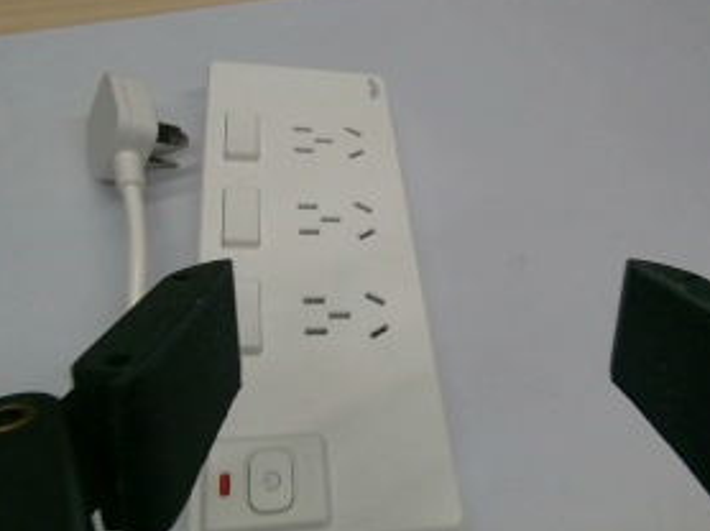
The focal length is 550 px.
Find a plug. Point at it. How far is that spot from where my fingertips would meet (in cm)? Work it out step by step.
Where the fingertips would meet: at (441, 323), depth: about 11.2 cm
Plug: at (134, 141), depth: about 22.2 cm
Forward = object depth - fingertip depth = 22.2 - 11.2 = 11.0 cm
Right of the fingertips: about -11.3 cm
Down from the fingertips: about -6.7 cm
Total distance = sqrt(forward^2 + right^2 + down^2) = sqrt(11.0^2 + (-11.3)^2 + (-6.7)^2) = 17.1 cm
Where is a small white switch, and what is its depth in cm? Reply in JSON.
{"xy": [241, 121], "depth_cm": 24.4}
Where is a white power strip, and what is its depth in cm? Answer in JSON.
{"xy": [328, 473], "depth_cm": 17.7}
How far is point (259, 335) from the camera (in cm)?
19.6
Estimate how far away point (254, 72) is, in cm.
26.3
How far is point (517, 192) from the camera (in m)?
0.295
